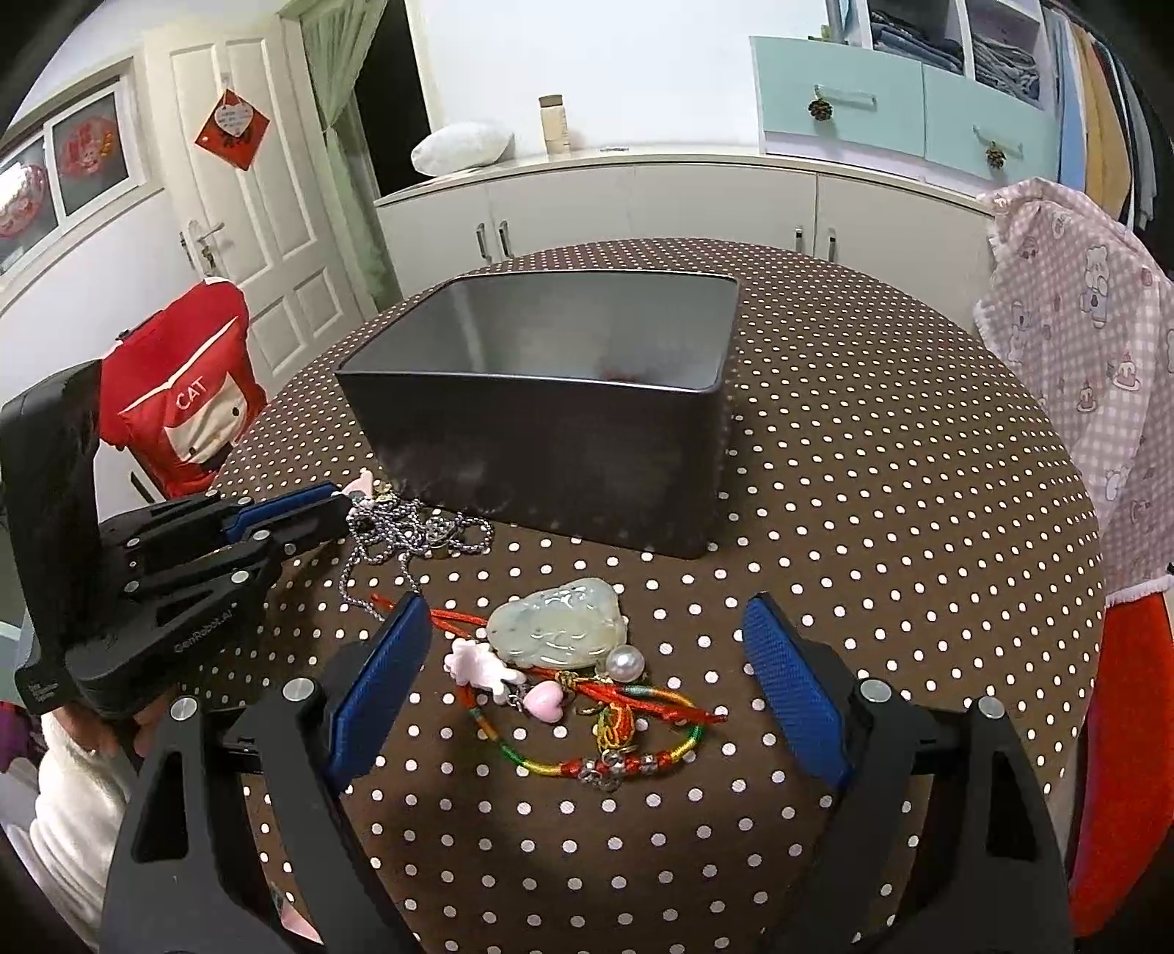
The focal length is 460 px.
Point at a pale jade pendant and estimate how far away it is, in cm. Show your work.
Position in the image: (562, 624)
Opposite edges: (493, 648), (622, 613)
Size in the image = √((622 − 493)² + (648 − 613)²) = 134 px
True size ≈ 4.1 cm
Depth = focal length × true size ÷ size in the image = 460 × 4.1 ÷ 134 = 14.1 cm
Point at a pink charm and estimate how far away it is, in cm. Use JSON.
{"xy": [362, 485], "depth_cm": 20.1}
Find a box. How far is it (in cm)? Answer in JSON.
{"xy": [544, 441], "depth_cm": 13.8}
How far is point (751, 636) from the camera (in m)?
0.11
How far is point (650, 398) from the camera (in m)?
0.11
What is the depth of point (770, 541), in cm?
15.4
